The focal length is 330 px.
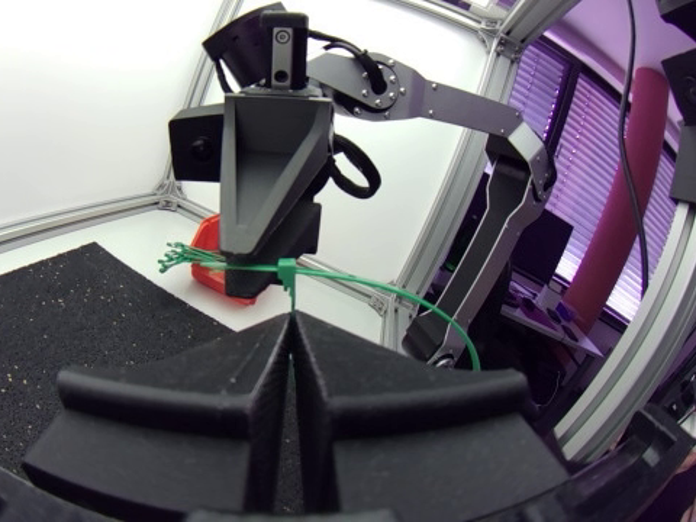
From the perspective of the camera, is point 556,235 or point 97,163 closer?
point 97,163

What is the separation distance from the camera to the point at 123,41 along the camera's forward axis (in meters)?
0.444

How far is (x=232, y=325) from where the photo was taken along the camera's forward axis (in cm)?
52.7

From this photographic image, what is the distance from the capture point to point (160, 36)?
1.752 feet

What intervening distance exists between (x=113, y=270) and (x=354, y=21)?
79.3 cm

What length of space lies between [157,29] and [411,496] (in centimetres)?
84.4

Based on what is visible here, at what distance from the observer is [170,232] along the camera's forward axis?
0.716 meters

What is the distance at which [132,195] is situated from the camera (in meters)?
0.724

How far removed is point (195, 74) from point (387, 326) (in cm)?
81.9

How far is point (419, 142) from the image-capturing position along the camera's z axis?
75.1 centimetres

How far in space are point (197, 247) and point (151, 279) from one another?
0.357ft

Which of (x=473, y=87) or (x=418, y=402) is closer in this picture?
(x=418, y=402)

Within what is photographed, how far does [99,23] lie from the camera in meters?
0.358

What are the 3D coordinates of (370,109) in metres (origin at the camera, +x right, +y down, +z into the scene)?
(0.021, -0.119, 0.241)

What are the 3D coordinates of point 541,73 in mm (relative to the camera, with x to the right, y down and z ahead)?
(1677, -1456, 2040)

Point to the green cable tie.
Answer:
(450, 322)

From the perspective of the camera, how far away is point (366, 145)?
0.769 metres

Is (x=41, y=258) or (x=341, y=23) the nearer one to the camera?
(x=41, y=258)
